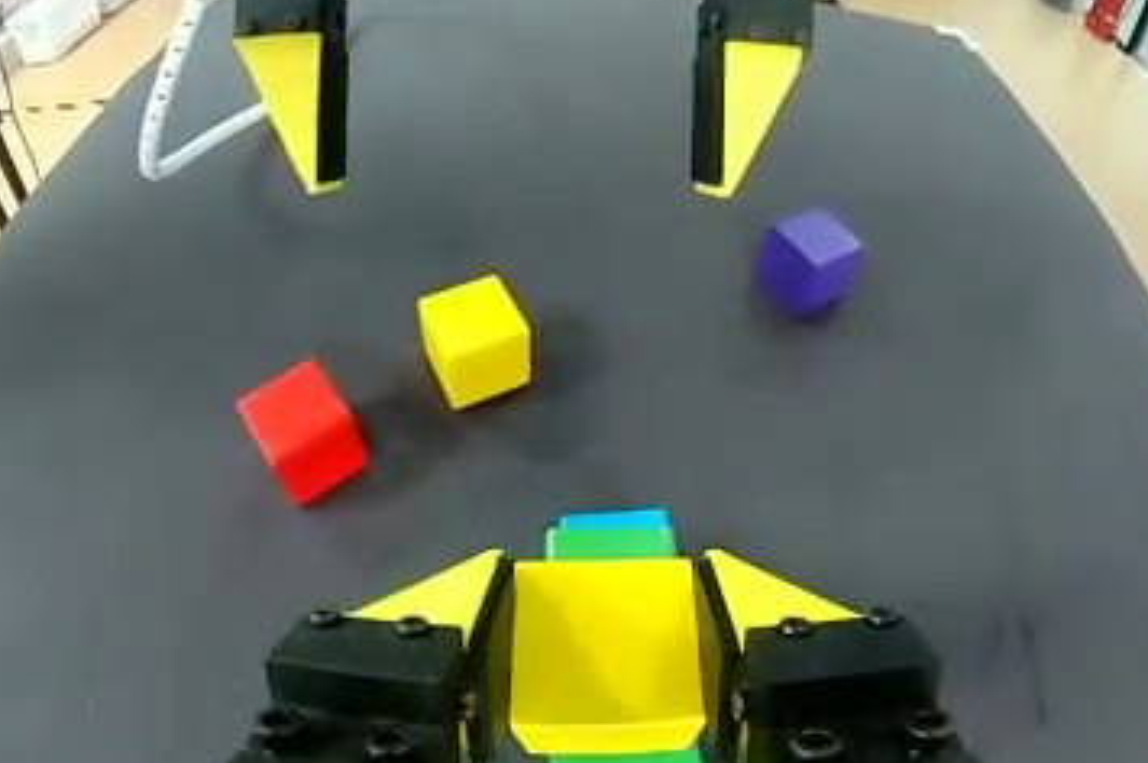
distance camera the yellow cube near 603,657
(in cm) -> around 9.8 centimeters
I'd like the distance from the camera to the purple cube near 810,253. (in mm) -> around 270 millimeters
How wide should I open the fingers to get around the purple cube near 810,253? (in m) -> around 0.045 meters
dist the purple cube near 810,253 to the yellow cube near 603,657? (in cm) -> around 20.4 centimeters
